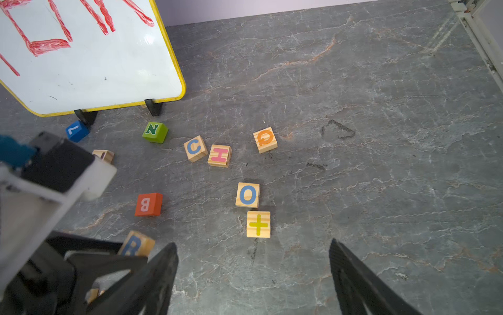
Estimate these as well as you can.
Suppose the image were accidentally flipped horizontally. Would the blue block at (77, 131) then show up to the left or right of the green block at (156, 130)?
right
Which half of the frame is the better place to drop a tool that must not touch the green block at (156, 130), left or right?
right
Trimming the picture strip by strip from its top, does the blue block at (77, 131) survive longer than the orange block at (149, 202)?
no
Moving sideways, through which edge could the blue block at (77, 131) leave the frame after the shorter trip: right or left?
left
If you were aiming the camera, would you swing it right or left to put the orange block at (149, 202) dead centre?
left
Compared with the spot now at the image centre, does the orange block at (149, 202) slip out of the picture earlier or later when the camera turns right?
earlier
